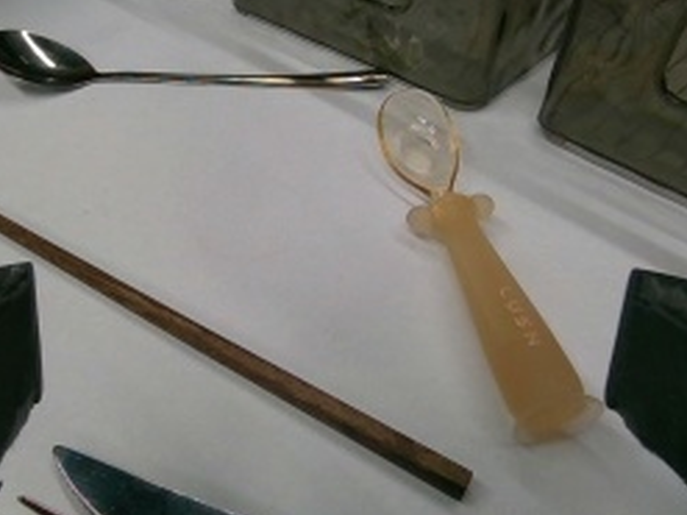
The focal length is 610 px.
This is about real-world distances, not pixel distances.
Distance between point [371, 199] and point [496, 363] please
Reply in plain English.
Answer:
Just about 0.075 m.
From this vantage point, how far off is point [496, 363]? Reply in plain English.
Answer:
Looks like 0.160 m.
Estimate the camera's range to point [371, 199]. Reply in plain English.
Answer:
About 0.211 m from the camera.
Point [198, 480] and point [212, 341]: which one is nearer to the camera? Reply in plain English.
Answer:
Point [198, 480] is closer.
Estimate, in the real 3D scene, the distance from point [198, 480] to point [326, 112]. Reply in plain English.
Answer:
The distance is about 0.153 m.
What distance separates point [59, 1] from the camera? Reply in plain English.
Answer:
Depth: 0.321 m.
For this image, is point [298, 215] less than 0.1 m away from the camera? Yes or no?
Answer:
no
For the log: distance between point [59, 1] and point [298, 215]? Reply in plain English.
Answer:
They're about 0.227 m apart.
